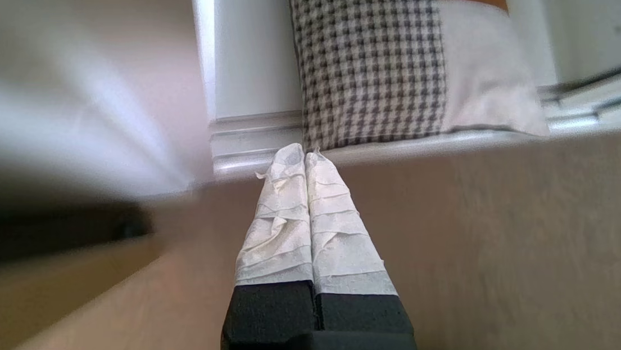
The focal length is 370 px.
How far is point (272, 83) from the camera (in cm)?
72.4
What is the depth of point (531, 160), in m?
0.873
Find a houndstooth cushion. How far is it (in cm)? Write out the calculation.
Pixel: (363, 9)
Edges: (297, 59), (440, 42)
Apparent span = √((440 - 297)² + (59 - 42)²) = 144 px
Actual span ≈ 24.5 cm
Distance from the camera = focal length × actual span / apparent span = 370 × 24.5 / 144 = 63.0 cm
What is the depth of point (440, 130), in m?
0.664
